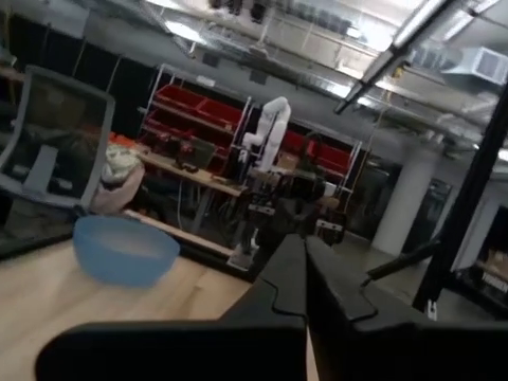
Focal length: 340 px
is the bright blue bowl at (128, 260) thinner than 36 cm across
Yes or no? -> Yes.
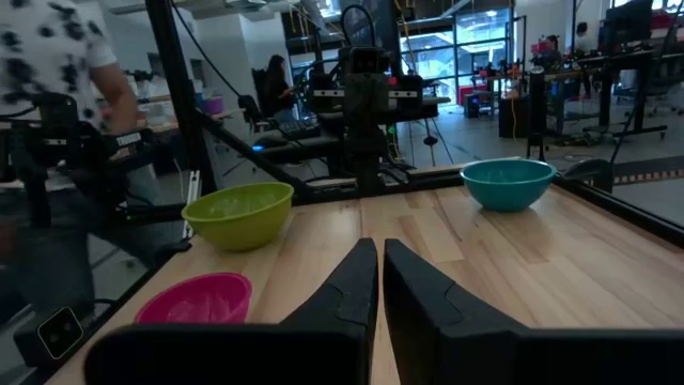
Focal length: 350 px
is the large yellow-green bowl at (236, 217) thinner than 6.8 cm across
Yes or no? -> No.
